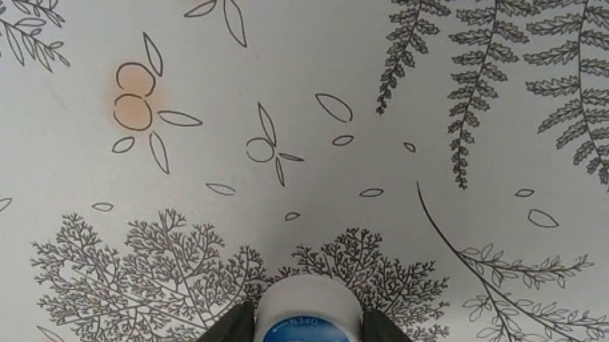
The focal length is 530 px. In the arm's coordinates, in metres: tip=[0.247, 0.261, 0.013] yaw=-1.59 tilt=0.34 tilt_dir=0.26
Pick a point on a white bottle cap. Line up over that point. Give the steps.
White bottle cap: at (308, 313)
Spot straight below the gripper: (307, 318)
Error right in the image: about 0.002 m
Error up in the image: about 0.010 m
Image right, in the arm's axes = (cos(yaw), sin(yaw)) = (cos(-1.59), sin(-1.59)) = (-0.019, -1.000)
Image up, in the arm's axes = (-sin(yaw), cos(yaw)) = (1.000, -0.019)
Move = error right * image right + error up * image up = 0.002 * (-0.019, -1.000) + 0.010 * (1.000, -0.019) = (0.010, -0.002) m
Target = tip + move = (0.247, 0.261) + (0.010, -0.002) = (0.257, 0.259) m
Distance to move = sqrt(0.010^2 + (-0.002)^2) = 0.010 m
Lined up to begin with (within 0.02 m)? 0.010 < 0.02, so yes
